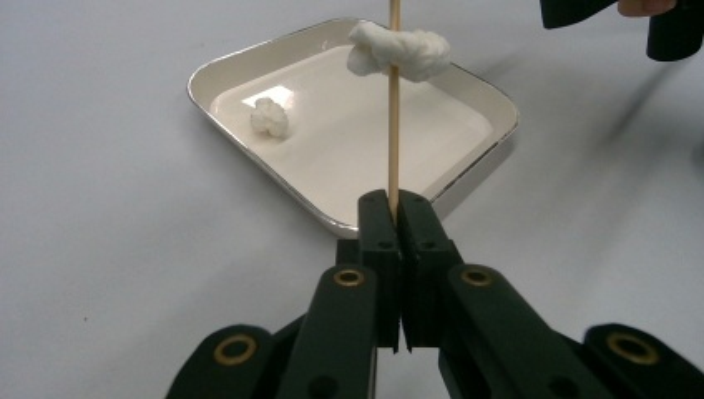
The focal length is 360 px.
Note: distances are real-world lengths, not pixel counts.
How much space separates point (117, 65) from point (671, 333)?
0.322 metres

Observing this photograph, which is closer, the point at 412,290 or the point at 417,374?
the point at 412,290

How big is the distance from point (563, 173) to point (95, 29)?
1.054 feet

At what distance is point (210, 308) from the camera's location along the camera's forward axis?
0.134 meters

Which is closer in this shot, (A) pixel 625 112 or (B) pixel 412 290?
(B) pixel 412 290

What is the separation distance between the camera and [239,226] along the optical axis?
6.23 inches

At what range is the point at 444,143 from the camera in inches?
8.24

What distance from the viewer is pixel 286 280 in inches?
5.71

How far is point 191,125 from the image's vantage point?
0.197 m

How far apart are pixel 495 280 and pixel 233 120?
0.566 feet

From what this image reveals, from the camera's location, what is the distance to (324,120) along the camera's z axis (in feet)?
0.687

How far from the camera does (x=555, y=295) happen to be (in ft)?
0.508

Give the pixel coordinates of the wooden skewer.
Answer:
[394, 100]

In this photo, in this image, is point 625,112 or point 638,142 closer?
point 638,142

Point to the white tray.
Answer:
(488, 107)

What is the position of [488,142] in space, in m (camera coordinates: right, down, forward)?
(0.082, -0.034, 0.213)

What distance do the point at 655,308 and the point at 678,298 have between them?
16 mm

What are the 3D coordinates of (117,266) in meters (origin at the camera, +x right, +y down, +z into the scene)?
(-0.092, 0.027, 0.140)

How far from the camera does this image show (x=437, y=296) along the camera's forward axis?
0.073 m
